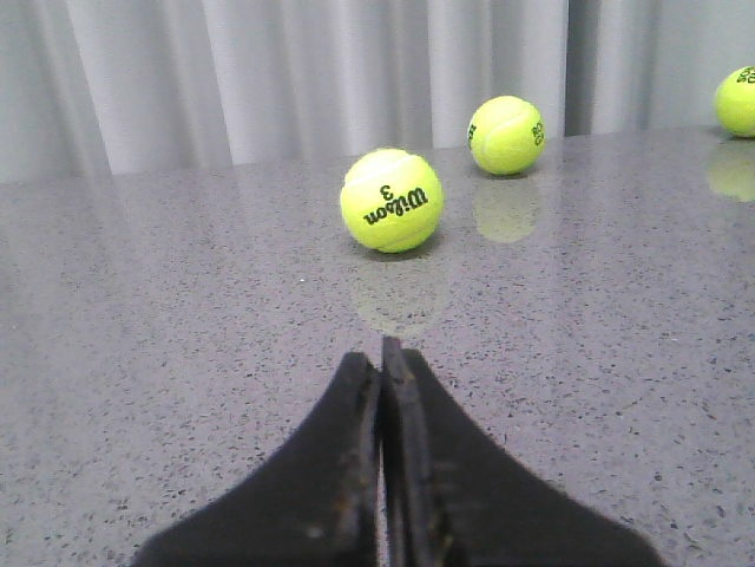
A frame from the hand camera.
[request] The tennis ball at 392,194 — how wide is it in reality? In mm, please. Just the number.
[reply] 67
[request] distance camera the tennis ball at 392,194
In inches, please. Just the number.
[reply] 14.1
